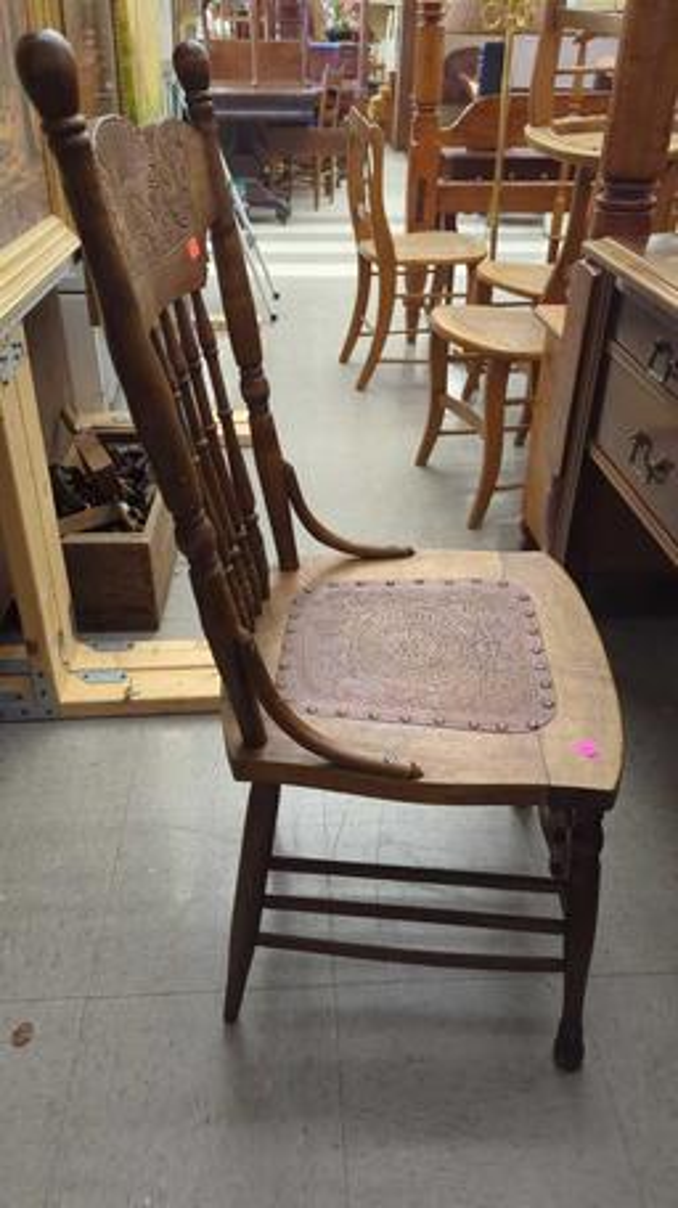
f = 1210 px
Operator: For this photo, is the wooden crate at (123, 570) or the chair backrest at (176, 335) closer to the camera? Tell me briefly.
Robot: The chair backrest.
Operator: Let me check the distance from the chair backrest at (176, 335) to the chair seat at (448, 663). Tell me briefly.
Robot: Roughly 1.4ft in a straight line.
Operator: distance from camera to the point at (406, 1005)? Answer in a sentence.
Robot: I'd estimate 4.4ft.
Operator: Which one is less deep in the scene, the point at (380, 817) or the chair seat at (448, 663)? Answer in a sentence.
Robot: The chair seat at (448, 663) is closer.
Operator: Figure out whether the point at (152, 425) or the point at (485, 997) is nearer the camera. Tell me briefly.
Robot: Closer: the point at (152, 425)
